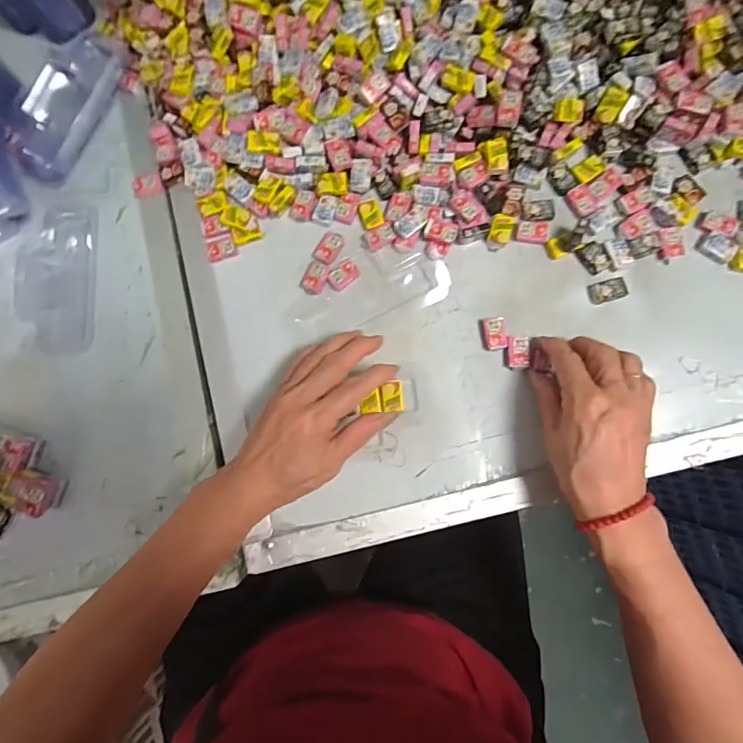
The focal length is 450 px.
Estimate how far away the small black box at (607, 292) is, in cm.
37.0
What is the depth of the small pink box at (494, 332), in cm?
37.5
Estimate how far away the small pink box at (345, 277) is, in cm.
38.7
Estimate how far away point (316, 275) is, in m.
0.383
